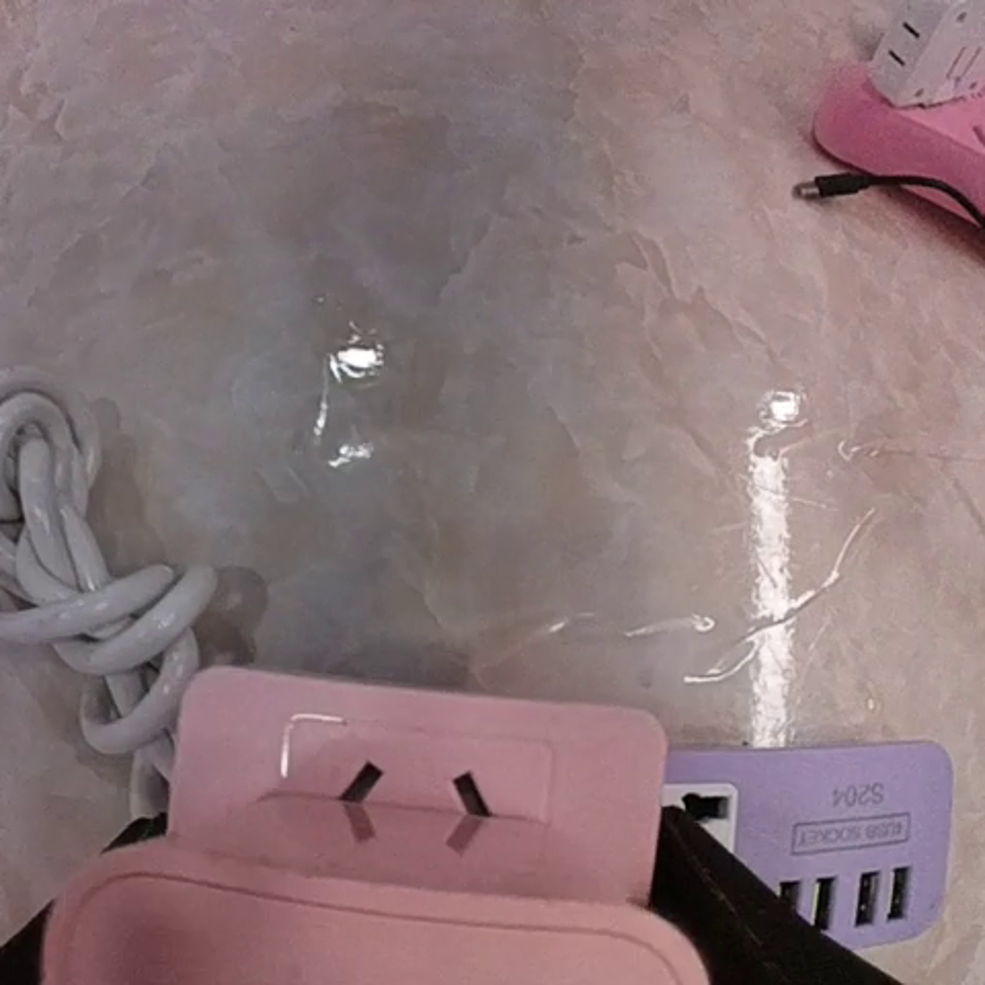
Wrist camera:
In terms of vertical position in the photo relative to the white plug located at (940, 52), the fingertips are further down.
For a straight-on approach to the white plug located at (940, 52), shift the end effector 18 centimetres to the right and 15 centimetres up.
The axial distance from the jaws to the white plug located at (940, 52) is 14 centimetres.
